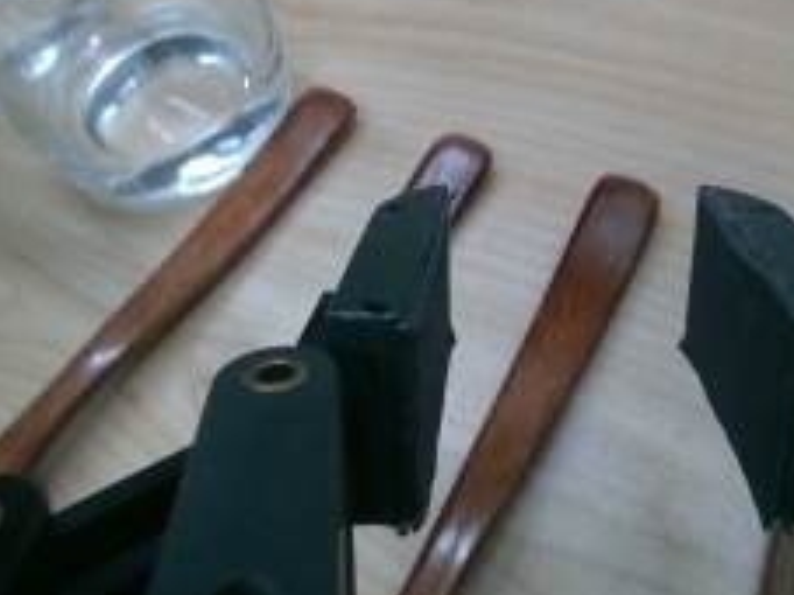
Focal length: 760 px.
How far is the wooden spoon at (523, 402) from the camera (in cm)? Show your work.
Real span ≈ 1.2 cm
Edges: (500, 391), (554, 417)
Span in pixels = √((554 − 500)² + (417 − 391)²) = 60 px
Depth = focal length × real span ÷ span in pixels = 760 × 1.2 ÷ 60 = 15.2 cm
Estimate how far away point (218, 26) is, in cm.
16.3
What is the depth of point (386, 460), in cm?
7.4
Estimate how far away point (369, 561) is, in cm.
13.8
